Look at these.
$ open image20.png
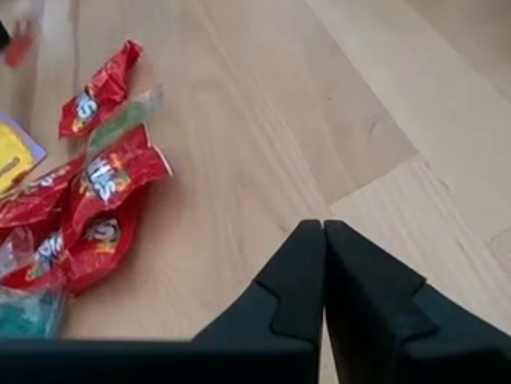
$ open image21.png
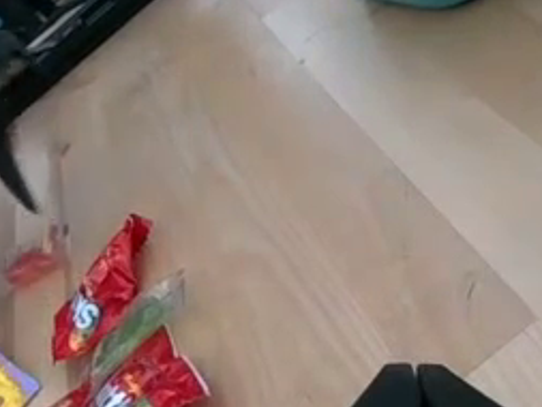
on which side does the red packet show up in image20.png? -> left
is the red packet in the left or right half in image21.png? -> left
